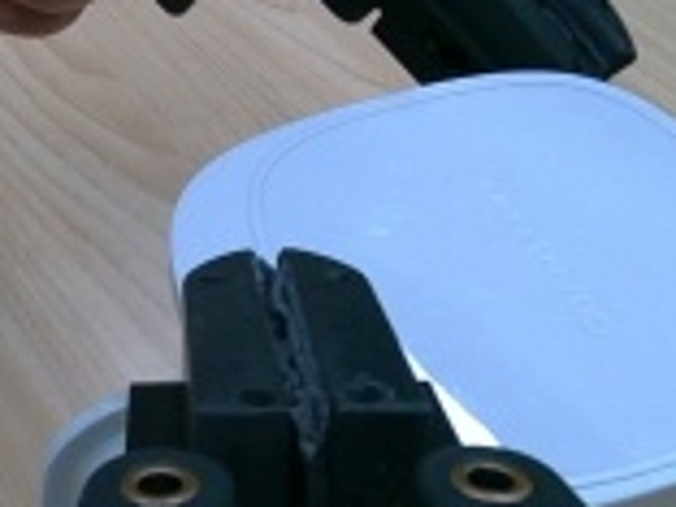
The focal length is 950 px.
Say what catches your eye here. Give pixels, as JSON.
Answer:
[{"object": "white lid", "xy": [548, 275]}]

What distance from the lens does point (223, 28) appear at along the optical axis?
399 mm

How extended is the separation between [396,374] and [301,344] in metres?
0.01

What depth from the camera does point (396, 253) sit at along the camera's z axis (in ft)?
0.43

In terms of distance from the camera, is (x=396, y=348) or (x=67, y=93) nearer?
(x=396, y=348)

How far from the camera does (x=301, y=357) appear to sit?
0.09 m

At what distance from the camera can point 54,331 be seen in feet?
0.86

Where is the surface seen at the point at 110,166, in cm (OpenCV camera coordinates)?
(-7.9, -3.0, 31.9)

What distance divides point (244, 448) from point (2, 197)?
244 mm

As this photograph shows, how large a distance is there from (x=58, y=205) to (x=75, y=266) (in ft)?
0.09

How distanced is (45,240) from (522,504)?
9.52 inches

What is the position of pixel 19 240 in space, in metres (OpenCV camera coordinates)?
(-0.100, -0.004, 0.284)

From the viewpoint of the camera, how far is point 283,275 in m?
0.11

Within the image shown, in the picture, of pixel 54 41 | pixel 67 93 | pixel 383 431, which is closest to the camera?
pixel 383 431

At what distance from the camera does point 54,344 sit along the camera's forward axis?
259mm

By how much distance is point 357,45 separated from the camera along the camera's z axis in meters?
0.41

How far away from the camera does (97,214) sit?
0.30m
